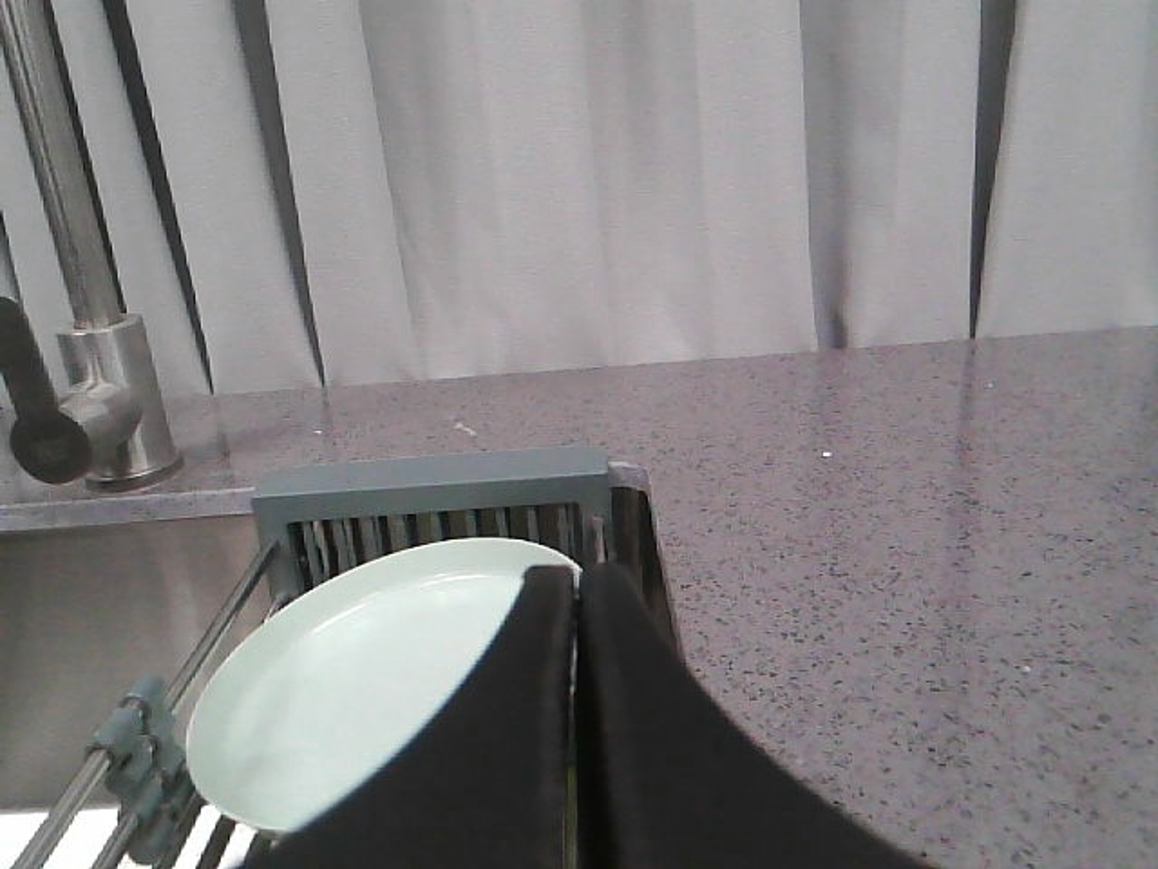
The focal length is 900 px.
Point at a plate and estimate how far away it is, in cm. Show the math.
Pixel: (335, 683)
Endpoints: (213, 803), (478, 538)
Size in the image = sqrt((478 - 213)**2 + (803 - 538)**2) = 375 px
Real size ~ 16.7 cm
Depth = focal length * real size / size in the image = 900 * 16.7 / 375 = 40.1 cm
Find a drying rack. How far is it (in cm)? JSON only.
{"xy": [328, 516], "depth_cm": 47.2}
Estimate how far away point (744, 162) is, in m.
0.60
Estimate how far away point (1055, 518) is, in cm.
37.7
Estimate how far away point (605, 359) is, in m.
0.65
